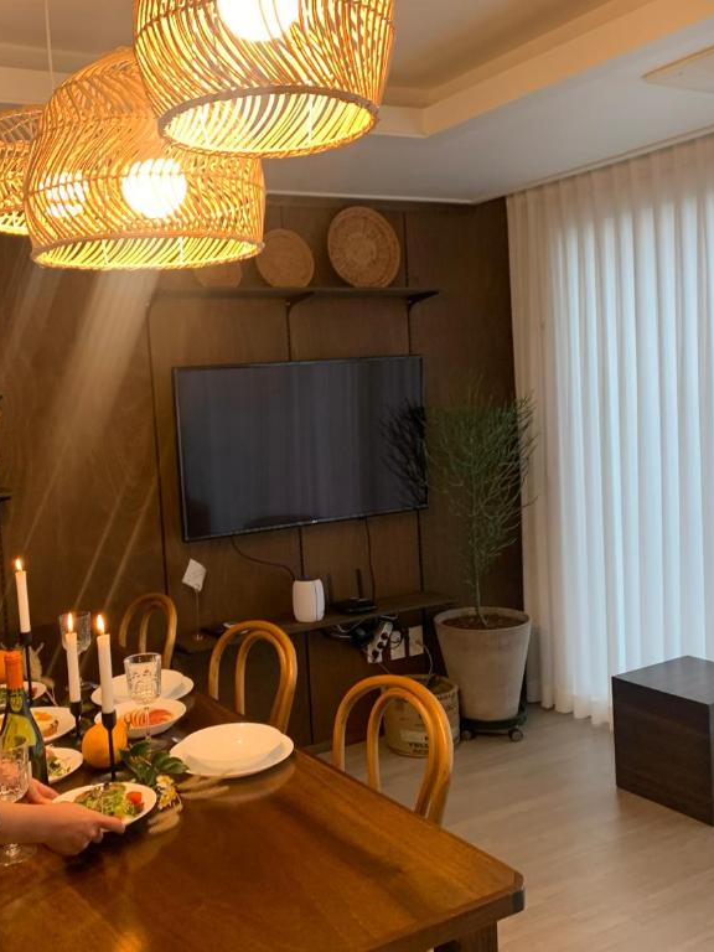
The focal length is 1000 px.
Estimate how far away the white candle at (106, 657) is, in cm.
185.2
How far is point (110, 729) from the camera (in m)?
1.975
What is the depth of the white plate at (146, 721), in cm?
236.9
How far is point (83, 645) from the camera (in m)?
2.900
